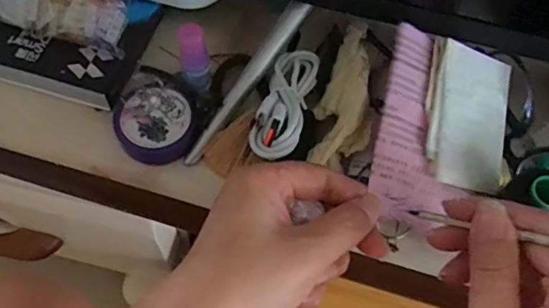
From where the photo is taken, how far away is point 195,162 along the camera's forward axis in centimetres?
33.7

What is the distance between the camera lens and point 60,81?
1.130 ft

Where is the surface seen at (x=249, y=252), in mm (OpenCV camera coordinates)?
(-11, 43, 229)

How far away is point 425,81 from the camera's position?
0.988ft

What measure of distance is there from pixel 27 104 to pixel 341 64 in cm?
20.8

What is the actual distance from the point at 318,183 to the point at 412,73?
0.284 ft

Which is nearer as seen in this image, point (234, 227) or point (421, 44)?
point (234, 227)

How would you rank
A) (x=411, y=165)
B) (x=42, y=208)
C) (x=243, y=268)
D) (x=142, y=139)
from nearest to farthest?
(x=243, y=268)
(x=411, y=165)
(x=142, y=139)
(x=42, y=208)

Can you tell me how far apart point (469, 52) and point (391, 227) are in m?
0.114

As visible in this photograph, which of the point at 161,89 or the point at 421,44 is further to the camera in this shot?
the point at 161,89

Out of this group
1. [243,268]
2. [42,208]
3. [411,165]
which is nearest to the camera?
[243,268]

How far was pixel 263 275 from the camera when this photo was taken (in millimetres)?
223

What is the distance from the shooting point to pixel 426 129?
0.297m

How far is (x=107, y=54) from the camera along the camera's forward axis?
354 mm

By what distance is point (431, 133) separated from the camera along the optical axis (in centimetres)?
29.6

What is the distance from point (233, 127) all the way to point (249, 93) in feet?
0.078

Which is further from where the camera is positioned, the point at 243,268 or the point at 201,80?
the point at 201,80

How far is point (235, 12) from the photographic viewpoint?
396mm

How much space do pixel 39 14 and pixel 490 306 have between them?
316 millimetres

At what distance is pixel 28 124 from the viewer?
0.347m

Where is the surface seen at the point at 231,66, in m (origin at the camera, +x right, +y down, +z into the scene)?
(-0.030, -0.061, 0.366)

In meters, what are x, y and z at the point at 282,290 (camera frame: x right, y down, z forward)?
(0.003, 0.060, 0.231)
